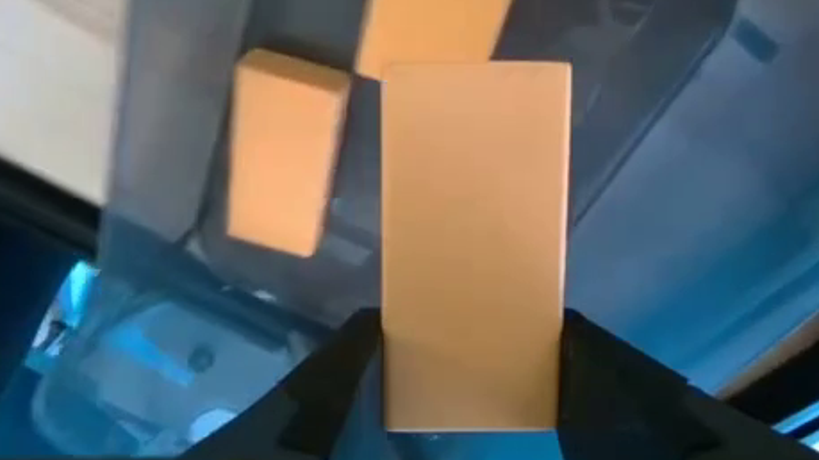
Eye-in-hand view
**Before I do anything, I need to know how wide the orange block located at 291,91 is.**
34 millimeters

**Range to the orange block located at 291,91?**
171 millimeters

